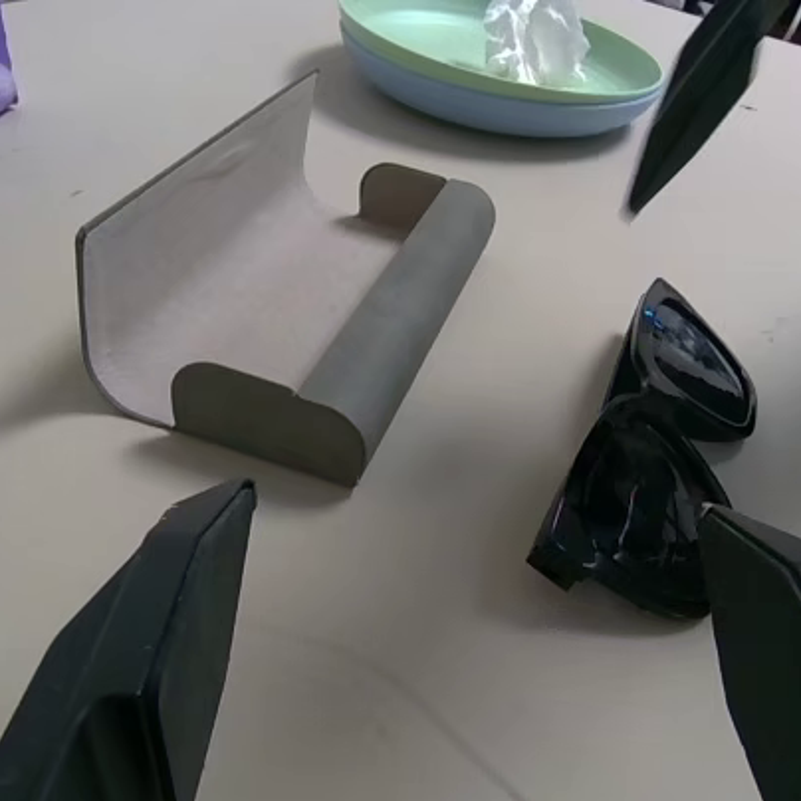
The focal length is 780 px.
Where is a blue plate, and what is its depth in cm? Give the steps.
Pixel: (455, 104)
Endpoints: (360, 69), (628, 122)
Size in the image = √((628 - 360)² + (122 - 69)²) = 273 px
True size ≈ 15.0 cm
Distance = focal length × true size / size in the image = 780 × 15.0 / 273 = 42.9 cm
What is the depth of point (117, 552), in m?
0.195
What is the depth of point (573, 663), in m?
0.192
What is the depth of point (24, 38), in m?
0.425
